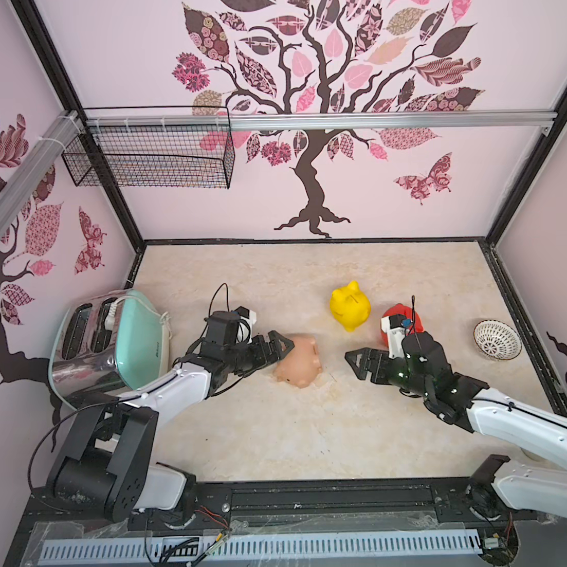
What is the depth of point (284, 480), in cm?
78.6
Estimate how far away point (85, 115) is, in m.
0.921
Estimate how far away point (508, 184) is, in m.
1.141
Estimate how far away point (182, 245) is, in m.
1.233
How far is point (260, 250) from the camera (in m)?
1.220
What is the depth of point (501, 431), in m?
0.557
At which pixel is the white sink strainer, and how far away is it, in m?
(498, 340), 0.977 m
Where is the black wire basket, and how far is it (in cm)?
(136, 158), 123.3 cm
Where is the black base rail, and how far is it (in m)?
(426, 509), 0.755 m
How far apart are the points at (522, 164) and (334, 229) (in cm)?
58.0
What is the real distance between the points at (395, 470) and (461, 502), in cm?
13.8
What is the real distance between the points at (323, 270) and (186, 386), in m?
0.663
